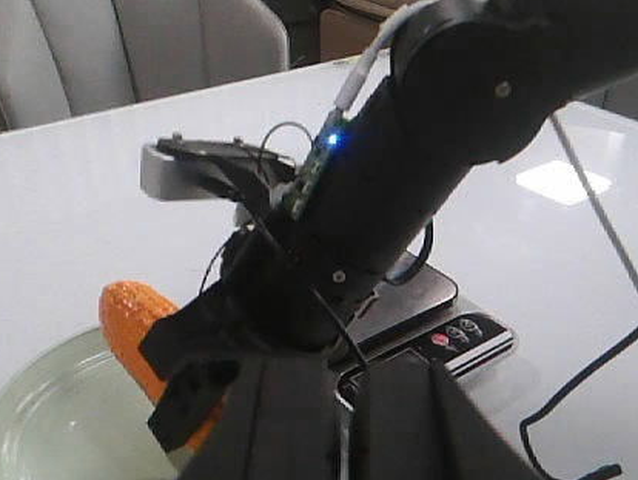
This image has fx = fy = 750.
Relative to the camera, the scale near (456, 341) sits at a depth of 20.9 inches.
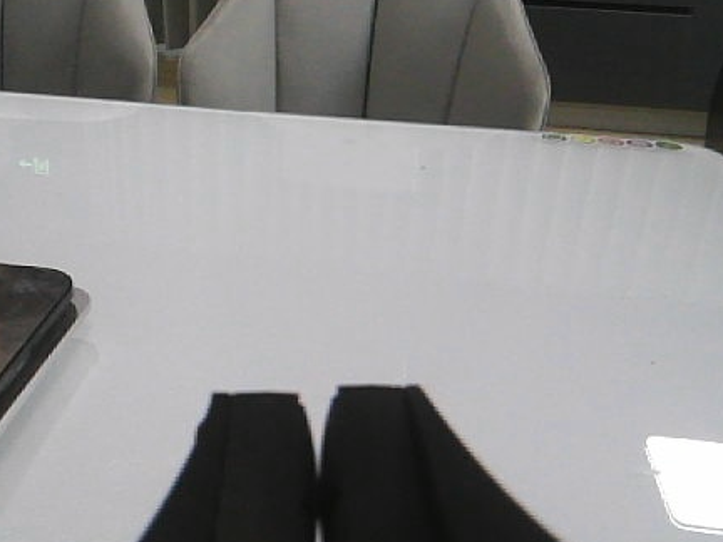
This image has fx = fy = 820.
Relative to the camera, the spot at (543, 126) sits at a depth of 41.1 inches.
